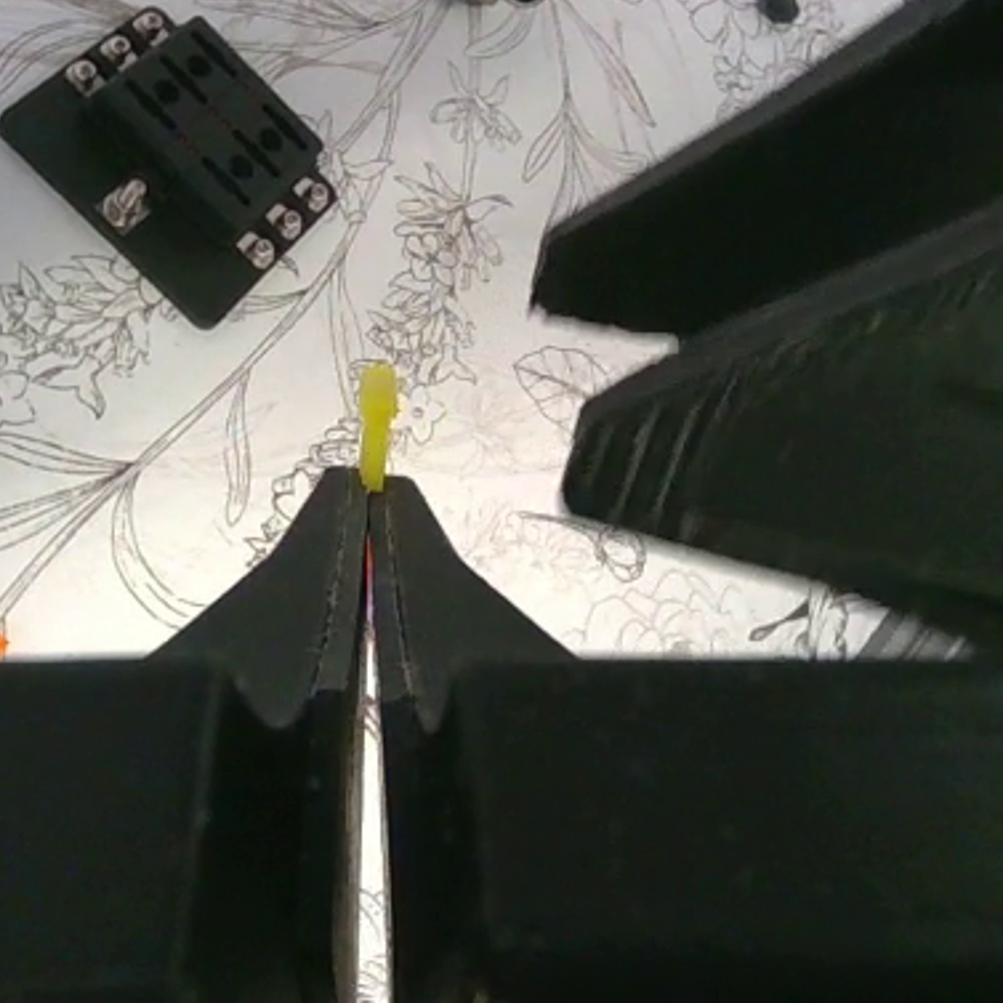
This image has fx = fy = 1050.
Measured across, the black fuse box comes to 8.4 centimetres.
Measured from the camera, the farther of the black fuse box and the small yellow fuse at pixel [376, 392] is the black fuse box.
